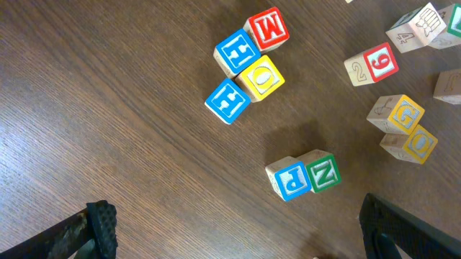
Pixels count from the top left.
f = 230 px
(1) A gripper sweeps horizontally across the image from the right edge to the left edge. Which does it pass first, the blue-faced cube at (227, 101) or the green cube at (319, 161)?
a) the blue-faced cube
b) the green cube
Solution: b) the green cube
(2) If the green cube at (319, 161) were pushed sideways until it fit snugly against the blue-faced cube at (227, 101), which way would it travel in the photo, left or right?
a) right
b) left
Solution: b) left
